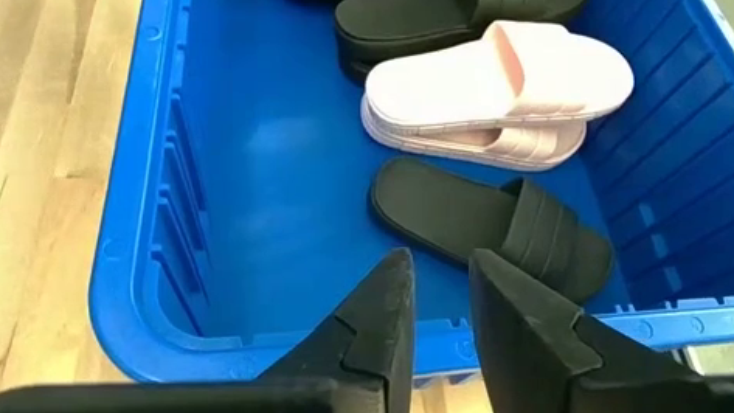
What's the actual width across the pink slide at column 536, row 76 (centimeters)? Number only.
10.0

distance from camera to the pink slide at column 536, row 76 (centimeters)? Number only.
44.7

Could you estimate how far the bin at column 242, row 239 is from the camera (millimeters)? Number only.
432

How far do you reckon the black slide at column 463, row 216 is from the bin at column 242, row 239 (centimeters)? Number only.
19.4

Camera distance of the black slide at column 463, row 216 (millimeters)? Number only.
459

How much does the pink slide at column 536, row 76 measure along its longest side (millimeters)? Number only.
250

